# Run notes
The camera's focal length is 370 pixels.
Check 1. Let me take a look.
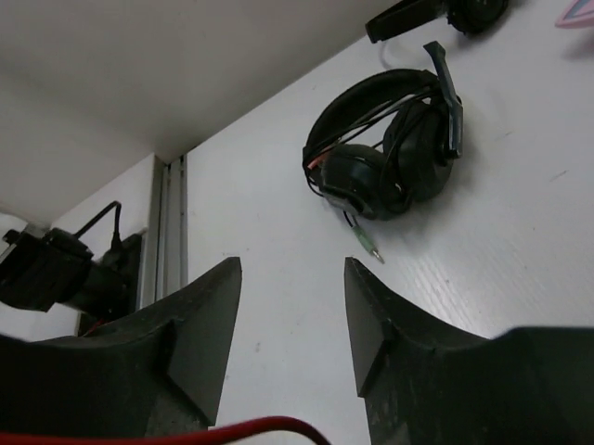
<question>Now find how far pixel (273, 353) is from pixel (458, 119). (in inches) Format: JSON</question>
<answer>{"result_in": 10.2}</answer>
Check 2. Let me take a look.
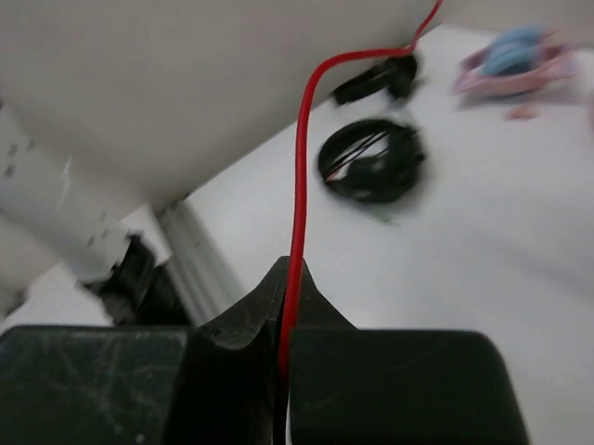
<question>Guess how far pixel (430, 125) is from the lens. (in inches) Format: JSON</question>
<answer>{"result_in": 23.7}</answer>
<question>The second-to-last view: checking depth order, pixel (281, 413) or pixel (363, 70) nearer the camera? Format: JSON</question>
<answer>{"result": "pixel (281, 413)"}</answer>
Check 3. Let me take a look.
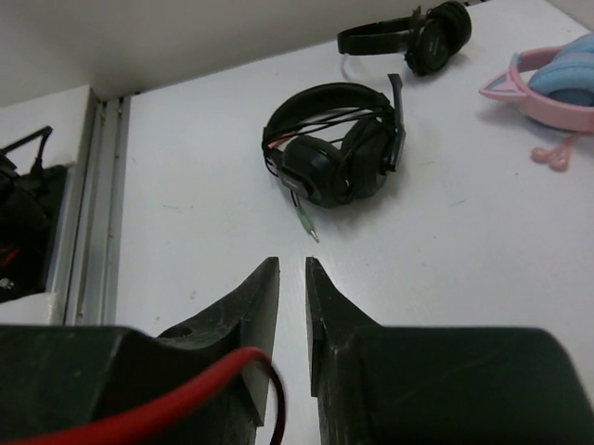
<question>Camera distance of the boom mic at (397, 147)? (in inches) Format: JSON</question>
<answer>{"result_in": 14.9}</answer>
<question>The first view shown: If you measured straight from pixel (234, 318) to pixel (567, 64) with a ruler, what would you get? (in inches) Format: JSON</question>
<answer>{"result_in": 15.4}</answer>
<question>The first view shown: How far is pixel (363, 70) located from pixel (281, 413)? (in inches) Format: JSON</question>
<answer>{"result_in": 16.8}</answer>
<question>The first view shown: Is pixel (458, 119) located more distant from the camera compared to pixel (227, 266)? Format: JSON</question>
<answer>{"result": true}</answer>
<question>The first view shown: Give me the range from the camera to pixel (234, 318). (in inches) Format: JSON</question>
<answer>{"result_in": 5.3}</answer>
